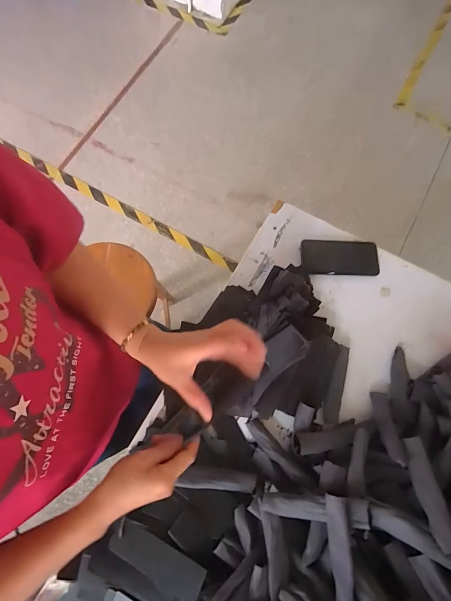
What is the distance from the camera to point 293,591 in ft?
1.378

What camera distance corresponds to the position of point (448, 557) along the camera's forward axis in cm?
39.0

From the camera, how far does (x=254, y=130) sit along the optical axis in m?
1.828

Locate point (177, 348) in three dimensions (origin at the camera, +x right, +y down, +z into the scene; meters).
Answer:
(-0.060, 0.059, 0.367)

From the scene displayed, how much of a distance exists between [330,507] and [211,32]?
2620mm

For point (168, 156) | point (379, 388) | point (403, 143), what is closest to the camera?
point (379, 388)

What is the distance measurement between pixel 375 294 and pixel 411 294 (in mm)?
69

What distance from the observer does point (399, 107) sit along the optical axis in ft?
6.336

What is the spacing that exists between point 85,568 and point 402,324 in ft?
2.383

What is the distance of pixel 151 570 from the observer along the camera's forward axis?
0.451 m

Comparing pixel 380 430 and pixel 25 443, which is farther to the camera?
pixel 380 430

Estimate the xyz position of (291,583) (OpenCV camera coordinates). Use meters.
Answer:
(0.093, 0.403, 0.429)

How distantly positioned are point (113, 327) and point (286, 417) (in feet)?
1.266

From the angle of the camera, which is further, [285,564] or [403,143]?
[403,143]

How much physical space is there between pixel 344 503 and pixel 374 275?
0.446 m

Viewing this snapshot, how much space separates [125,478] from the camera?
358 millimetres

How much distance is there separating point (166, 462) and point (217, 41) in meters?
2.511

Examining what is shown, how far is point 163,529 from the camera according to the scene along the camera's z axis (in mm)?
477

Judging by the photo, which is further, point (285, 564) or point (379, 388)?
point (379, 388)

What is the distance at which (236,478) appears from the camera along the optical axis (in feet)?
1.720

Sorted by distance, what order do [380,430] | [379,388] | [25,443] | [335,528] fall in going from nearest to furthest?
[25,443], [335,528], [380,430], [379,388]

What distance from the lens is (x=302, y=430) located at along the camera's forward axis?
551mm

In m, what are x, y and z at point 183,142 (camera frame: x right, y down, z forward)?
(-0.253, -0.921, 1.800)
